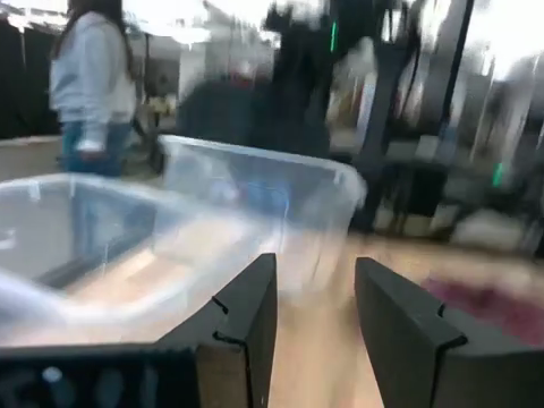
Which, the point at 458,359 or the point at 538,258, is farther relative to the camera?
the point at 538,258

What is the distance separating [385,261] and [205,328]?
57.2cm

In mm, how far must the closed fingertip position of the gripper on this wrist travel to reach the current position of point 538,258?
706

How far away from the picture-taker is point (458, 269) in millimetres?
586

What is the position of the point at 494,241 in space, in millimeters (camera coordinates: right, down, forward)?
(428, 73, 683)

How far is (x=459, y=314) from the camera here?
0.070m

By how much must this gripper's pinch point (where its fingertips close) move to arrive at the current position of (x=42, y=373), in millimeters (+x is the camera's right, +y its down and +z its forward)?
(-37, -3, -72)

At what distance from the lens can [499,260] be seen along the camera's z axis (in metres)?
0.638

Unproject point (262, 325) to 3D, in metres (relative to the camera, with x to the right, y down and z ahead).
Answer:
(-0.002, 0.025, 0.075)

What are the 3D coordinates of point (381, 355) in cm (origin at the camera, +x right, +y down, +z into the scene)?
(2.6, 3.6, 8.5)

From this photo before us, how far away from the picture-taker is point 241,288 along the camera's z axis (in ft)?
0.272

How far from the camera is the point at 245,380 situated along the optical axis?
61 mm

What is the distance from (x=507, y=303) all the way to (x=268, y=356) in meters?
0.527

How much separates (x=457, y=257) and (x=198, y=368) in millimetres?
690

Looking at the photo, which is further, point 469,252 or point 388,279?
point 469,252

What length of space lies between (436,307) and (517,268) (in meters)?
0.671

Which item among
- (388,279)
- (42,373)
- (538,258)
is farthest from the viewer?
(538,258)

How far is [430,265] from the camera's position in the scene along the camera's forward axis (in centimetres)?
59.3

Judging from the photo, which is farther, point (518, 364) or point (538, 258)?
point (538, 258)

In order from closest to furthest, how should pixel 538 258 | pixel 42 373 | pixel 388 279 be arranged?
1. pixel 42 373
2. pixel 388 279
3. pixel 538 258

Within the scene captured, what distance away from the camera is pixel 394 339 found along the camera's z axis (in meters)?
0.077

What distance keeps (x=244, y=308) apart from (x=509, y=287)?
60.0cm

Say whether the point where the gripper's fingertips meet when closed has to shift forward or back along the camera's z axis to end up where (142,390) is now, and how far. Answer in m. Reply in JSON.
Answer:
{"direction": "back", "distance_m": 0.072}

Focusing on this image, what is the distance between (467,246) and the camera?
2.200 feet

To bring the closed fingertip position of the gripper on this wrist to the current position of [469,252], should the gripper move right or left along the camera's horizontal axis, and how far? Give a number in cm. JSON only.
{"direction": "right", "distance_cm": 35.1}

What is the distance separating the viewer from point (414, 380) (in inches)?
2.72
